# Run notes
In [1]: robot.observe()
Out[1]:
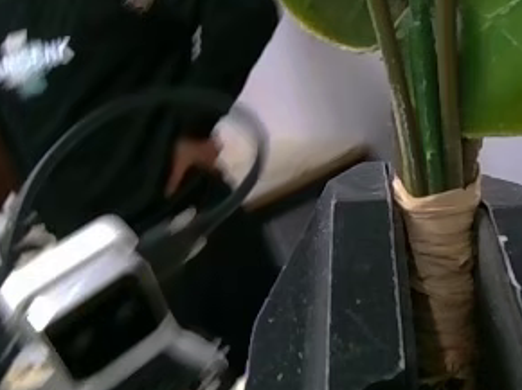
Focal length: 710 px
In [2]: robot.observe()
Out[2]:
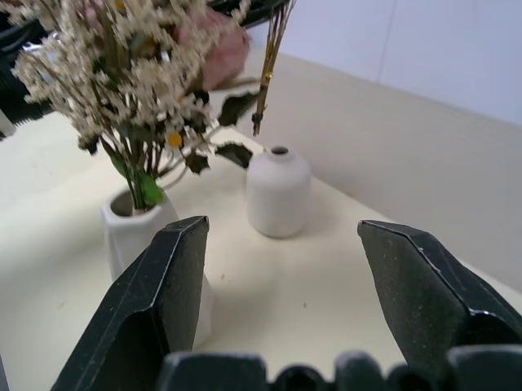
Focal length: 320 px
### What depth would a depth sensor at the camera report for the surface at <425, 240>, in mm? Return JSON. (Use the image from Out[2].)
{"answer_mm": 75}

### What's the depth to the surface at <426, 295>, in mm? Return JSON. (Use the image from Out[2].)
{"answer_mm": 68}

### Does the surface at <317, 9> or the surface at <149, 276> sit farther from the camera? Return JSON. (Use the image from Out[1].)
{"answer": "surface at <149, 276>"}

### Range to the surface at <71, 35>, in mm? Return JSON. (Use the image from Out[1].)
{"answer_mm": 1047}

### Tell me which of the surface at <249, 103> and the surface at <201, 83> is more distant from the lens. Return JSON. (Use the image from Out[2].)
{"answer": "surface at <249, 103>"}

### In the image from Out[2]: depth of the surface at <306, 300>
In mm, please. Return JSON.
{"answer_mm": 305}

